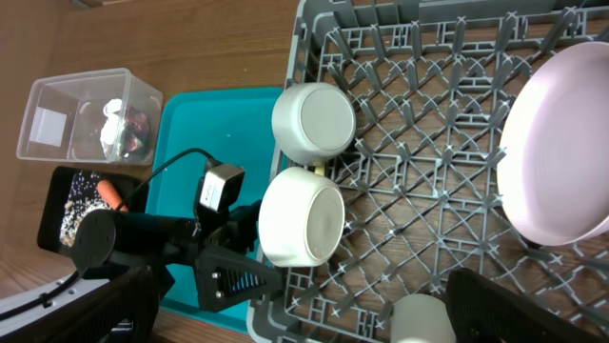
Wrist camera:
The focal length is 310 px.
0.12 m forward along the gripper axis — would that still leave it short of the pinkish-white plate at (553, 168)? yes
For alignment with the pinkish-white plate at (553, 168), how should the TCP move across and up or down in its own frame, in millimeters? 249 to the right / 53 down
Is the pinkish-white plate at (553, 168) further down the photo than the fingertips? no
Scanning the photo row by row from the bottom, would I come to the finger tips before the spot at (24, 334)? no
